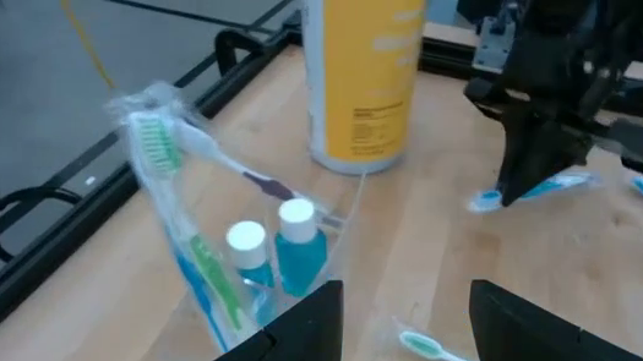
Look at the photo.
Moving the gripper 6 centimeters ahead, are its fingertips carried past the small blue bottle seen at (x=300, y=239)? Yes or no? Answer: no
Does steering the gripper right carry it toward the small blue bottle? Yes or no? Answer: no
